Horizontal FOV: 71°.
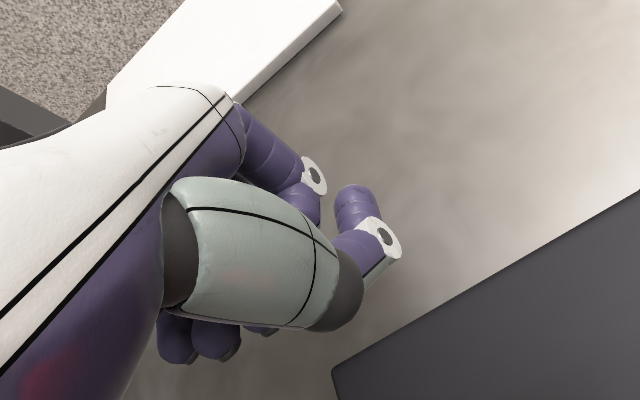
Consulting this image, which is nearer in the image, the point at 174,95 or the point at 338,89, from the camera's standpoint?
the point at 174,95

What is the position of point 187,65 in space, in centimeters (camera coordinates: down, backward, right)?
(-12.6, -41.9, -12.4)

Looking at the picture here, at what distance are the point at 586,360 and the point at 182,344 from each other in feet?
0.331

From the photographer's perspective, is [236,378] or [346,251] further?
[236,378]

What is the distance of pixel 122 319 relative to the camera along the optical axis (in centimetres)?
6.4

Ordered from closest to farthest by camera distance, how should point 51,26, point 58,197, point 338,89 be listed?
point 58,197 → point 338,89 → point 51,26

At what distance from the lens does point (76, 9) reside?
102.3 cm

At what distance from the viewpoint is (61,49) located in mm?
1078

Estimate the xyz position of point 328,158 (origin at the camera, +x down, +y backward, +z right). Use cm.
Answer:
(-2.5, -27.0, 0.5)

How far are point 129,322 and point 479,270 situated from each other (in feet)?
0.502

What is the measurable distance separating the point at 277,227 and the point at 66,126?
49mm

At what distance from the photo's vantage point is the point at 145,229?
0.071 m

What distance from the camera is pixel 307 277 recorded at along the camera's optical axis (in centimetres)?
9.7

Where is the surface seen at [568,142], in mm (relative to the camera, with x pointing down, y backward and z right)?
(-24, -185, 103)

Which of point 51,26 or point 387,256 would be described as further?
point 51,26

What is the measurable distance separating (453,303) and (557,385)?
27 mm

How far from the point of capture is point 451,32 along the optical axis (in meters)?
0.250

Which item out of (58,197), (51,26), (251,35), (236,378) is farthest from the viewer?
(51,26)

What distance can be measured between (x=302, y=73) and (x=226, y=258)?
261 millimetres

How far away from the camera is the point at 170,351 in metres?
0.128

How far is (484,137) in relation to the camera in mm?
210

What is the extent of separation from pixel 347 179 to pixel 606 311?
0.172m

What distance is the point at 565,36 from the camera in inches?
8.08
